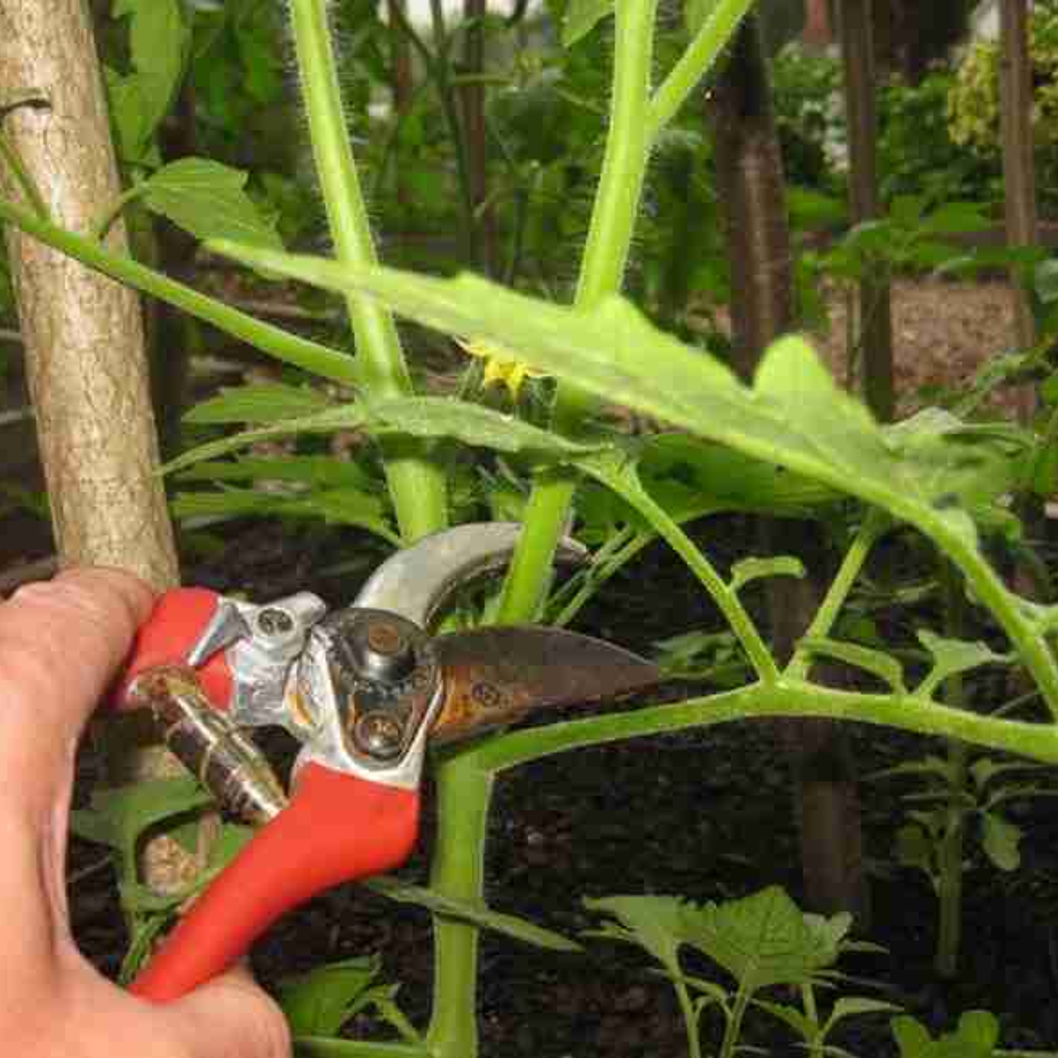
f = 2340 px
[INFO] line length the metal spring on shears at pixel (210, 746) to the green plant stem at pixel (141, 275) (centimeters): 12.0
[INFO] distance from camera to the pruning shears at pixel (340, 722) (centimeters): 59.9
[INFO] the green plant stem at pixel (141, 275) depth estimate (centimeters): 59.2
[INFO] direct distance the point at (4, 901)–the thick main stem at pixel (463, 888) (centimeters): 17.5
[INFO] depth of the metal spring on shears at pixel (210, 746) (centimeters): 59.4
